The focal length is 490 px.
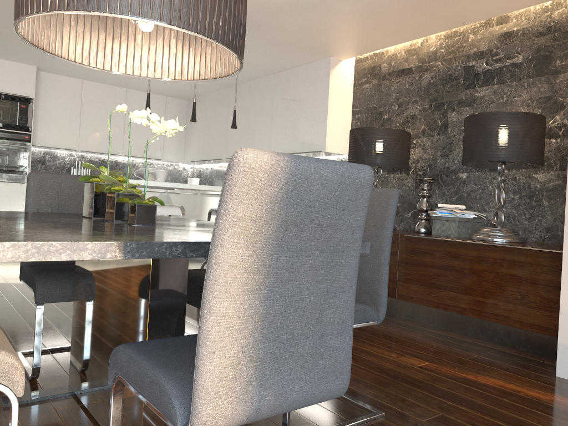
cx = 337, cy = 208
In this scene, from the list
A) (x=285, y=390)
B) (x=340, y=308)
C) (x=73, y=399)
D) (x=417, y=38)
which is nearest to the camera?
(x=285, y=390)

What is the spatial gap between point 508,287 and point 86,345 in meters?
2.49

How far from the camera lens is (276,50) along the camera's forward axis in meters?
5.17

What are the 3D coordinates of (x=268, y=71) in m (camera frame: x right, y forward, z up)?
(-0.85, 6.01, 1.69)

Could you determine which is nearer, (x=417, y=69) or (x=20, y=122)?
(x=417, y=69)

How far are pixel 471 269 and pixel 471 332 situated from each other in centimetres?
45

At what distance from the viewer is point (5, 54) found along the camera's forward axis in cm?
595

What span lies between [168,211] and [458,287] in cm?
225

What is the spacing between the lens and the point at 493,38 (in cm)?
420

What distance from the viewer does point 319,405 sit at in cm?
212

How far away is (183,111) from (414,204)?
487 centimetres

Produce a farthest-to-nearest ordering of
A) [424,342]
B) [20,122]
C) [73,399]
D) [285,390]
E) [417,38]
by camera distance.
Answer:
[20,122] → [417,38] → [424,342] → [73,399] → [285,390]

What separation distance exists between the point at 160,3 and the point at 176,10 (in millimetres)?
53

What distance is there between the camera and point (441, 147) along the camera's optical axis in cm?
457

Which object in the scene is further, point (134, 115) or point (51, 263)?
point (51, 263)

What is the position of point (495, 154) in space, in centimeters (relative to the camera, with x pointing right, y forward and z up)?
(112, 347, 38)

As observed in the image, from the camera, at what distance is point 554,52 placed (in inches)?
149

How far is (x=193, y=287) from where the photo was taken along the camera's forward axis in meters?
2.33

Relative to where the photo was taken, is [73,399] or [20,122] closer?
[73,399]

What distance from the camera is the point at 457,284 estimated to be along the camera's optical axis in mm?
3540

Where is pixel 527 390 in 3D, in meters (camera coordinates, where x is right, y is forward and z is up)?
(0.96, 2.47, -0.92)

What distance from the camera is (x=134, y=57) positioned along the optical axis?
6.45 feet

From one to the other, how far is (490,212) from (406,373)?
6.51ft
